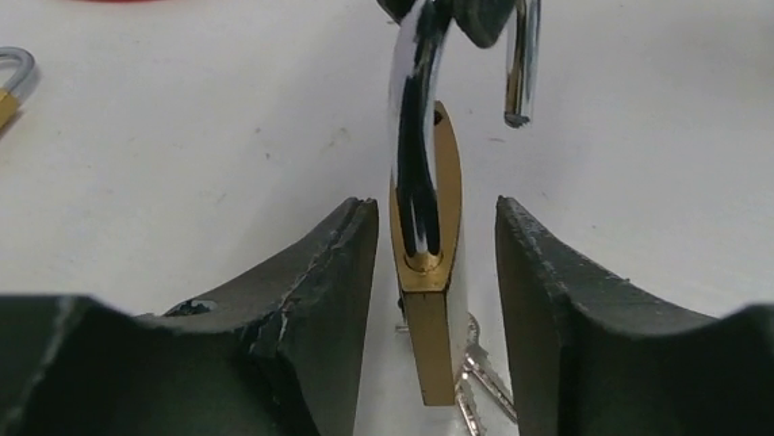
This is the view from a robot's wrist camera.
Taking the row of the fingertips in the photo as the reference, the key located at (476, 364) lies below it.
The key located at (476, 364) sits 2.5 in from the gripper's fingertips.
